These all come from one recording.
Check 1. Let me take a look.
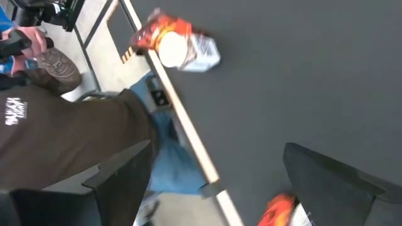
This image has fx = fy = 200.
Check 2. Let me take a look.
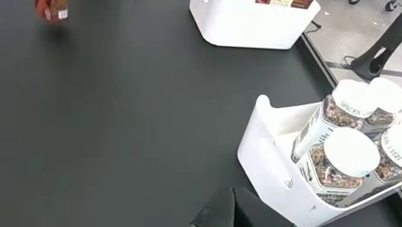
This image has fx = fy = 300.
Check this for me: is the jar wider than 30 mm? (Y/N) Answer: Y
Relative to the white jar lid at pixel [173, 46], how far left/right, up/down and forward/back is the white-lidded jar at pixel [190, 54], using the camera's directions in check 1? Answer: 24 mm right; 10 mm down; 6 mm forward
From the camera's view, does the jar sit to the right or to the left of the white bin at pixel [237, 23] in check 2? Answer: Right
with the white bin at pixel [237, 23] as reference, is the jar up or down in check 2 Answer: Down
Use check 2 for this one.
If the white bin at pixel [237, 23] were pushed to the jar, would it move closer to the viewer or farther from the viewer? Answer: Closer
